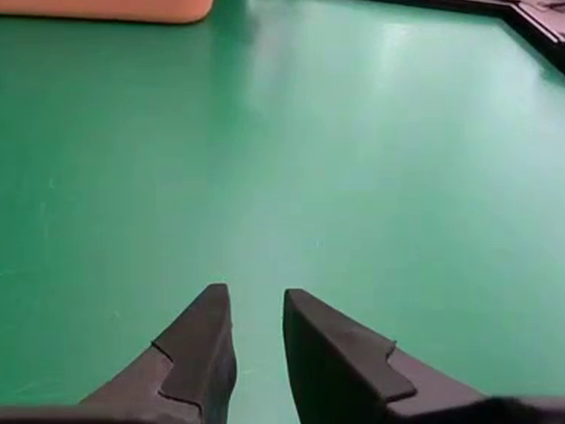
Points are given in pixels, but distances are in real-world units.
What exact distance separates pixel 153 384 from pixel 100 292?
161mm

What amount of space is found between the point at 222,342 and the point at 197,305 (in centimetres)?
1.6

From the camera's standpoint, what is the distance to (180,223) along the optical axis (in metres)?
0.253

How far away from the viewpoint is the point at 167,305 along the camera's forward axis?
21.0 cm

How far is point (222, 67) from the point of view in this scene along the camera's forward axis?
0.416m

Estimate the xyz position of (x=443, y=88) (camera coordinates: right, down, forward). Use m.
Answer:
(0.143, -0.111, 0.463)

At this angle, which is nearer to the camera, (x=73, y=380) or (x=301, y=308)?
(x=301, y=308)

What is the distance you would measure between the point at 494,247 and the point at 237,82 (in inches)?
8.96

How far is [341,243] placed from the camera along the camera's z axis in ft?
0.882

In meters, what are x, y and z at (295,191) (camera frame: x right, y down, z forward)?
(0.006, -0.012, 0.297)

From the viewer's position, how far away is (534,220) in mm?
322

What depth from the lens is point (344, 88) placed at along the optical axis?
42.7 cm

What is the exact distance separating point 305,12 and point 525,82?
24.2 cm

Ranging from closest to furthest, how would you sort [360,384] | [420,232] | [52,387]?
[360,384] → [52,387] → [420,232]

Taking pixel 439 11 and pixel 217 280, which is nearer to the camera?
pixel 217 280

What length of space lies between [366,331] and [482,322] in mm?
182

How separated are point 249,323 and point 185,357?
0.480 ft

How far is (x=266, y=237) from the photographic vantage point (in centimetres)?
25.9

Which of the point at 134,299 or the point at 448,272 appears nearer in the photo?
the point at 134,299

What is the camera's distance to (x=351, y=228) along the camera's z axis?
0.280 m

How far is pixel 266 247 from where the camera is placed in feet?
0.830

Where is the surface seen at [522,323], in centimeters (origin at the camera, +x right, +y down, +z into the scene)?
(11.4, 5.4, 24.9)

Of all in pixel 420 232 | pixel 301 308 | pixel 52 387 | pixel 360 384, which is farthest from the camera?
pixel 420 232
